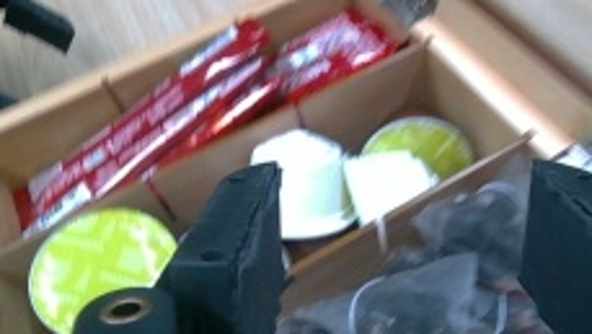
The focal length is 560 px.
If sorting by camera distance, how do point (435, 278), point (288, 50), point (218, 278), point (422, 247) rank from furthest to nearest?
point (288, 50) → point (422, 247) → point (435, 278) → point (218, 278)

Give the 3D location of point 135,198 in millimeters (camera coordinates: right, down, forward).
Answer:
(-65, 13, 240)

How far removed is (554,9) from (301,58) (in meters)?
0.126

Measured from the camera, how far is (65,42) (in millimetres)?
375

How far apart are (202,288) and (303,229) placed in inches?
5.95

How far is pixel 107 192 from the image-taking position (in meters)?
0.237

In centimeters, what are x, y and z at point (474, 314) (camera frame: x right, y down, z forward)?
(6.4, 5.2, 19.5)

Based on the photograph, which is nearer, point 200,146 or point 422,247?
point 422,247

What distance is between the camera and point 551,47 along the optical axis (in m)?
0.217

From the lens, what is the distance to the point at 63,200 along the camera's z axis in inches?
10.37

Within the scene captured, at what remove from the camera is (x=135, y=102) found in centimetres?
29.1

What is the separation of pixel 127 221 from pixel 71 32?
0.190 meters

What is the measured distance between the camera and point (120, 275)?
218mm

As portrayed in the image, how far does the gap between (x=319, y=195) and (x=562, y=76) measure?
106 mm

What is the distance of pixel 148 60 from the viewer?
0.281 meters

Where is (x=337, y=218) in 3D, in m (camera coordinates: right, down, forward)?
(0.017, 0.021, 0.229)

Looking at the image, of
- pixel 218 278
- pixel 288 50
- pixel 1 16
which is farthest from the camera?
pixel 1 16

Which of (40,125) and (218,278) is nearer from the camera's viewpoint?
(218,278)

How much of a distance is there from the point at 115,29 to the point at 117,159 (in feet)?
0.632

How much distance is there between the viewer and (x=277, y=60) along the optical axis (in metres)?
0.291

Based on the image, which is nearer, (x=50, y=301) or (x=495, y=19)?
(x=50, y=301)

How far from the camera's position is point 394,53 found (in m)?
0.258

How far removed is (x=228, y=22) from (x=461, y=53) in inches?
4.62
